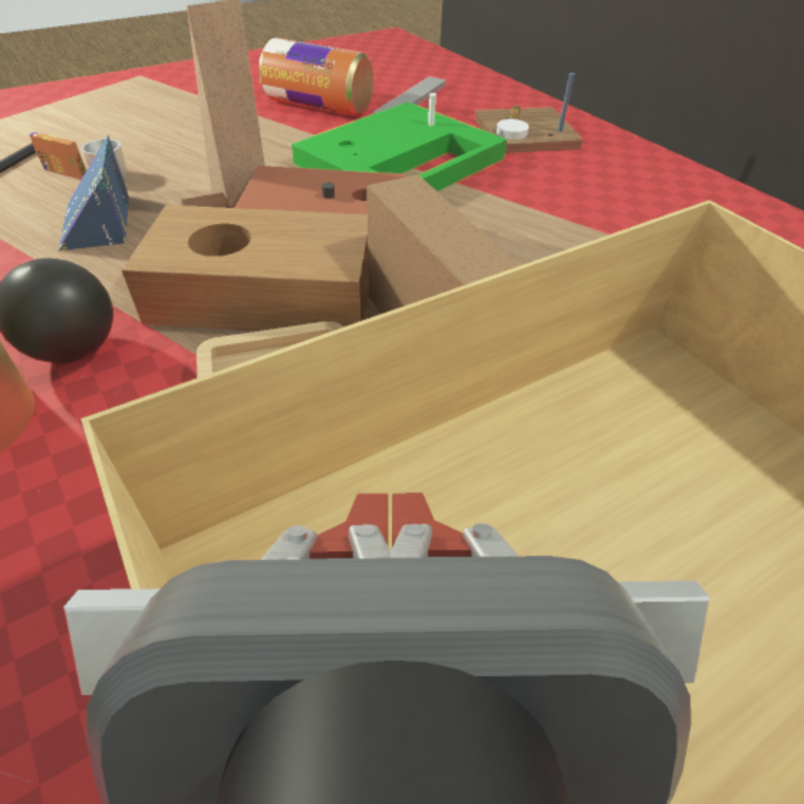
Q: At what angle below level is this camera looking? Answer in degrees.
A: 46 degrees
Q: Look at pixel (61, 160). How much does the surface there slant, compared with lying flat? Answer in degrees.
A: 90 degrees
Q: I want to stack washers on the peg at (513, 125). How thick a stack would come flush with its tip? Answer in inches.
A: 0.3 inches
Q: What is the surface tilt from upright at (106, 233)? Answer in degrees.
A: 0 degrees
